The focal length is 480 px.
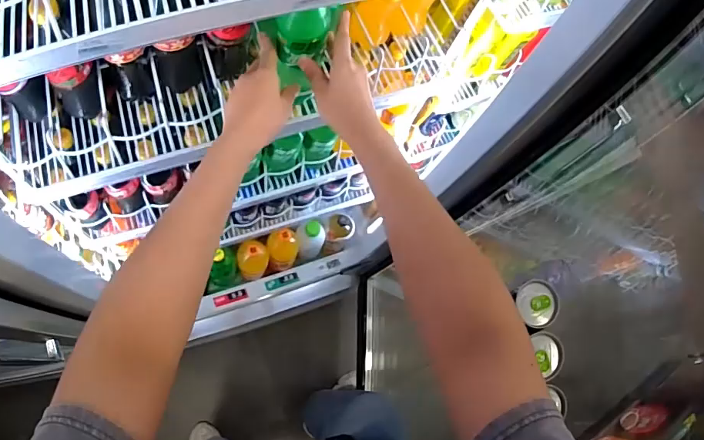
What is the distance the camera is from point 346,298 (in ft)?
4.945

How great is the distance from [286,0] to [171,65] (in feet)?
0.858

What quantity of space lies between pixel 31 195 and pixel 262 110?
402 mm

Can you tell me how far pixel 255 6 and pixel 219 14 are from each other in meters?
0.034

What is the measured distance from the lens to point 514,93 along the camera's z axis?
575 mm

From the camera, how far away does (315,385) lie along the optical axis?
59.88 inches

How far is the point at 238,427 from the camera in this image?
4.973 ft

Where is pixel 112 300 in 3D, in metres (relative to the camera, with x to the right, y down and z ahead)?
(-0.176, 0.068, 0.324)

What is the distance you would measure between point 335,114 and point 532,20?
0.371 m

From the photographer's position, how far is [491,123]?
24.72 inches

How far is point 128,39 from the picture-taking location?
0.343m

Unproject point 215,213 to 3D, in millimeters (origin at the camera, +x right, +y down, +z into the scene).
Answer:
(-117, -4, 402)

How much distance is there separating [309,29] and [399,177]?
0.669 ft

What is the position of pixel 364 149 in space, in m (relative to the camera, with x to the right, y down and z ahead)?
(0.012, -0.069, 0.465)

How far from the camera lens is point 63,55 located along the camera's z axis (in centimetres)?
32.1

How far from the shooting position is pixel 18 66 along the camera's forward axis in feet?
1.011

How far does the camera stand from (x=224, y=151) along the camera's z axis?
0.426 metres
